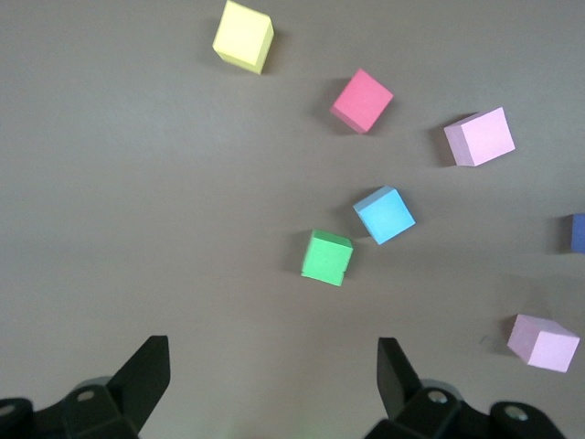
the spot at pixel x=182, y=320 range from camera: 61 centimetres
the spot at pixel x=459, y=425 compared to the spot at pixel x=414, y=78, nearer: the spot at pixel x=459, y=425
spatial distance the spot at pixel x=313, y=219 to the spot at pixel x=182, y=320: 29 centimetres
